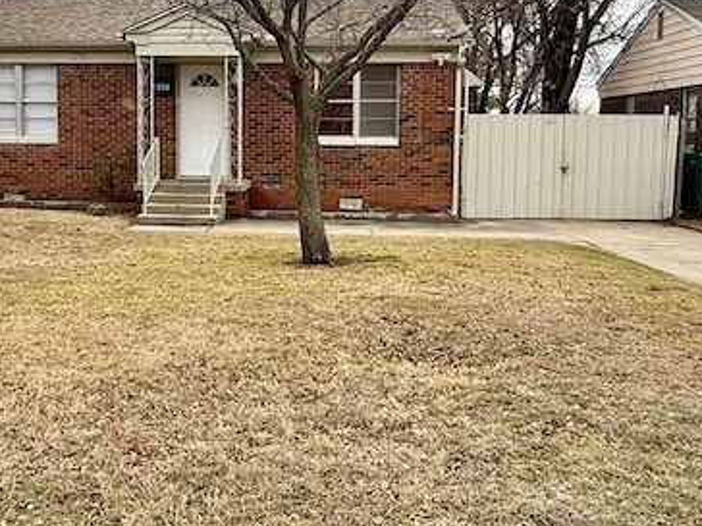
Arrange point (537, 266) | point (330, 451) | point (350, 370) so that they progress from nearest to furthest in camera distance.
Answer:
1. point (330, 451)
2. point (350, 370)
3. point (537, 266)

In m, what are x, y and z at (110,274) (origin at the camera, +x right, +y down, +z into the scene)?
(-2.33, 0.11, 7.35)

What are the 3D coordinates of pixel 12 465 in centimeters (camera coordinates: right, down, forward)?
(-141, 84, 319)

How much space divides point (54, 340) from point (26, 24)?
10.7 metres

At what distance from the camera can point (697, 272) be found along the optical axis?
8900mm

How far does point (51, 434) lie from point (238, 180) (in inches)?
394

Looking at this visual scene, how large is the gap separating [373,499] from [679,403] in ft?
6.68

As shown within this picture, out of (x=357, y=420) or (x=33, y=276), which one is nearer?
(x=357, y=420)

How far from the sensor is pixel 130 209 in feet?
43.6

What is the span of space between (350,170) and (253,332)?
8362 mm

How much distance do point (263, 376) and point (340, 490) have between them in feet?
4.61

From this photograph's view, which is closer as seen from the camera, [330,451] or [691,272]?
[330,451]

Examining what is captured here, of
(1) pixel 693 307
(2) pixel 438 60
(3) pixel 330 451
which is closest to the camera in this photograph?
(3) pixel 330 451

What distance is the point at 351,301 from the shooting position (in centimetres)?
638

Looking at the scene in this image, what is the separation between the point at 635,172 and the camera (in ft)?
46.9

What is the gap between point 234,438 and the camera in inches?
140

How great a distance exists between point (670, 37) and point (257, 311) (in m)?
14.1

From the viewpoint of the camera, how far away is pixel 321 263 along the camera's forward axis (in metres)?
8.18

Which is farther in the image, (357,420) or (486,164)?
(486,164)

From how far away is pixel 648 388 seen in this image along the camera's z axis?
4.49 m

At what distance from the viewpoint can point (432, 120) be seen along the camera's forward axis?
43.6ft

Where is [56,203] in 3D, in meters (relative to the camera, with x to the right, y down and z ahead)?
(-5.29, -1.07, 13.46)

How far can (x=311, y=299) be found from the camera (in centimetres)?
642
